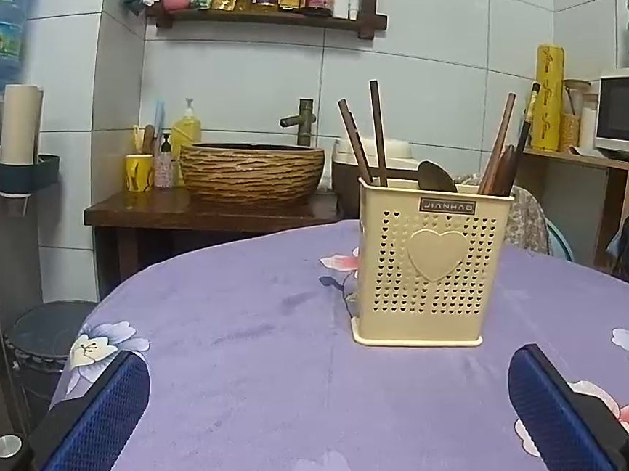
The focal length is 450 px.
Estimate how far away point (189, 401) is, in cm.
30.5
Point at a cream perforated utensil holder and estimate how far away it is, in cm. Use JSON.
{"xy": [430, 264], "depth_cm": 40.5}
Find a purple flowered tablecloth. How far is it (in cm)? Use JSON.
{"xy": [270, 391], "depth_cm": 33.3}
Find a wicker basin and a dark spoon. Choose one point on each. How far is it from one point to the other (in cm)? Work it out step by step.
Wicker basin: pixel (252, 170), depth ≈ 101.1 cm
Dark spoon: pixel (433, 177), depth ≈ 43.3 cm
Offset across the image ≈ 29.1 cm
Depth offset = 101.1 - 43.3 = 57.8 cm
Total distance = sqrt(offset across the image^2 + depth offset^2) = sqrt(29.1^2 + 57.8^2) = 64.7 cm
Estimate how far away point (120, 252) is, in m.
0.99
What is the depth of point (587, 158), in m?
1.09
